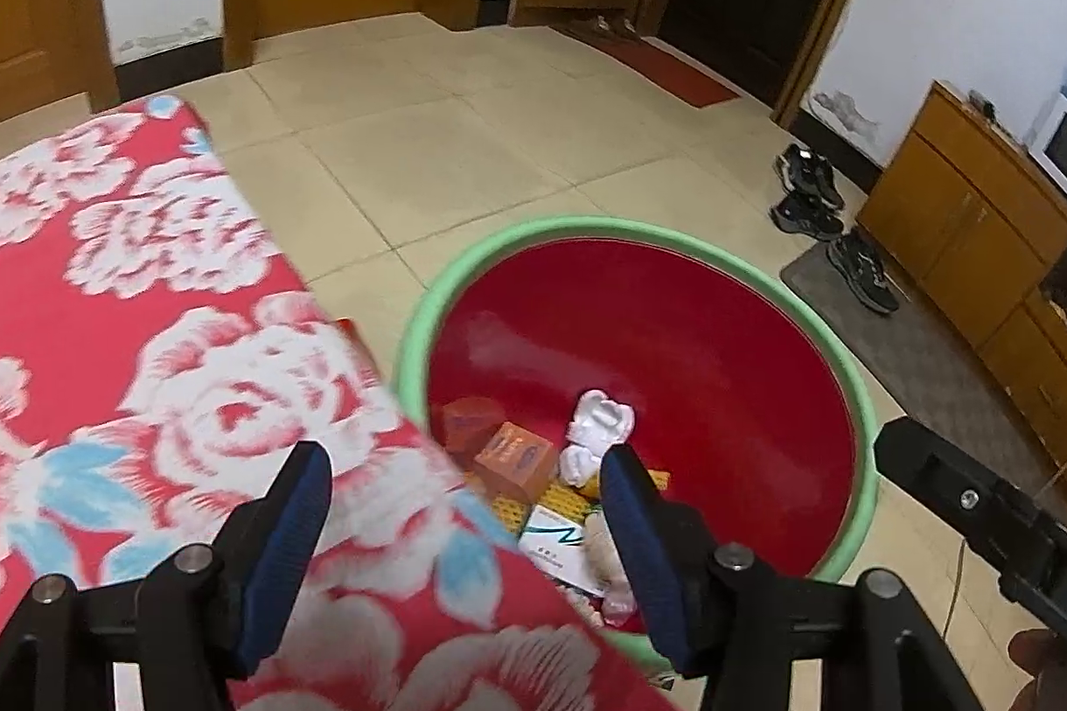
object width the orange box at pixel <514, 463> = 6 cm
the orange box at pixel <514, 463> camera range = 41 cm
